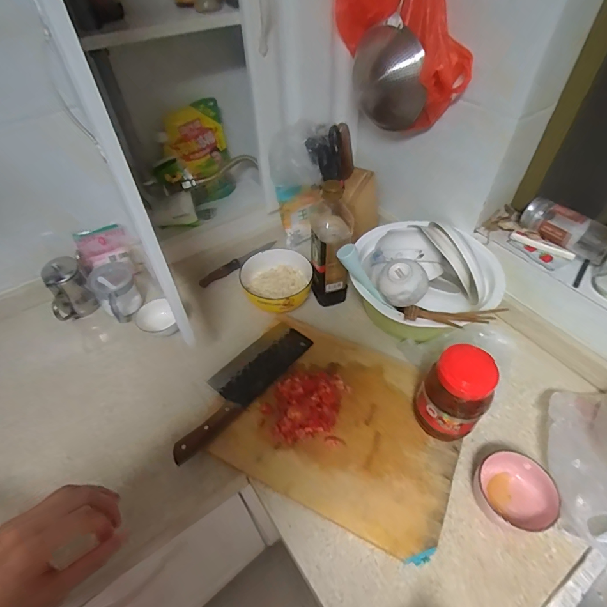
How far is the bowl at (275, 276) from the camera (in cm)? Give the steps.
Opposite edges: (238, 278), (312, 278)
Real span ~ 15.7 cm
Apparent span = 312 - 238 = 74 px
Focal length ~ 380 px
Distance from the camera = focal length * real span / apparent span = 380 * 15.7 / 74 = 80.6 cm
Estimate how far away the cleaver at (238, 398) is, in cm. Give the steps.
Opposite edges: (172, 454), (302, 334)
Real span ~ 32.0 cm
Apparent span = sqrt((302 - 172)**2 + (454 - 334)**2) = 177 px
Distance from the camera = focal length * real span / apparent span = 380 * 32.0 / 177 = 68.7 cm
